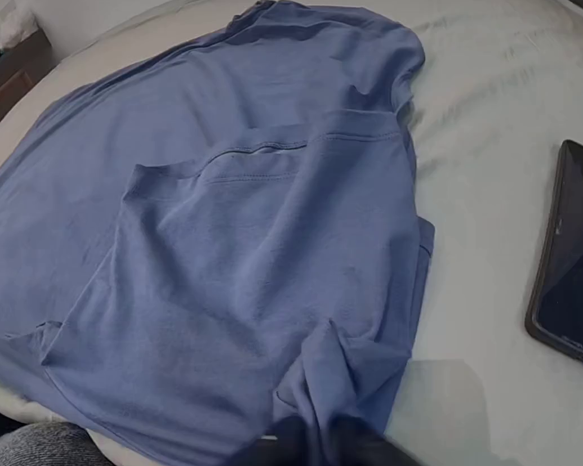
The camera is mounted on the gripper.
Do you think point [517, 89] or point [247, 165] is closer to the camera?
Options: point [517, 89] | point [247, 165]
point [247, 165]

i need the depth for point [439, 371]
Options: 22 centimetres | 76 centimetres | 41 centimetres | 12 centimetres
12 centimetres

Give the depth of point [490, 66] relative to the camera.
Options: 39 centimetres | 26 centimetres
26 centimetres

How far is point [439, 371] from point [133, 292]?
Options: 16 centimetres | 24 centimetres | 38 centimetres | 10 centimetres
16 centimetres

Could you estimate how far point [133, 292] is from the camera?
Options: 16 centimetres | 8 centimetres
16 centimetres

